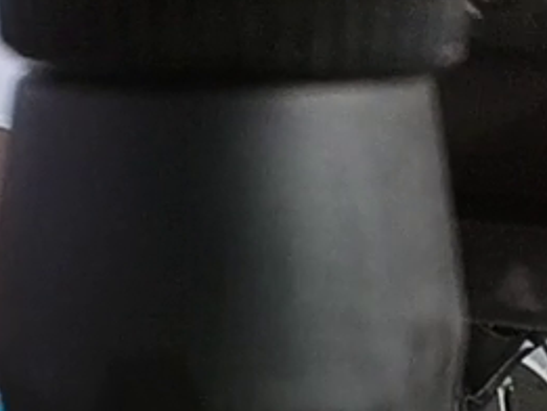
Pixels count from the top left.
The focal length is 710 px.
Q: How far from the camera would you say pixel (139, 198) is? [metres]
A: 0.039m
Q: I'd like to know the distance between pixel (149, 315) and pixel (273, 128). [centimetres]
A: 1.3cm
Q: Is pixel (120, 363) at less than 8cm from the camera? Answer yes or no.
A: yes
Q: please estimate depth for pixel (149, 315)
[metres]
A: 0.040m
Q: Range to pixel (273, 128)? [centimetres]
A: 3.9cm
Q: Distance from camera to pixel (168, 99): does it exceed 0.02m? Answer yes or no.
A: yes
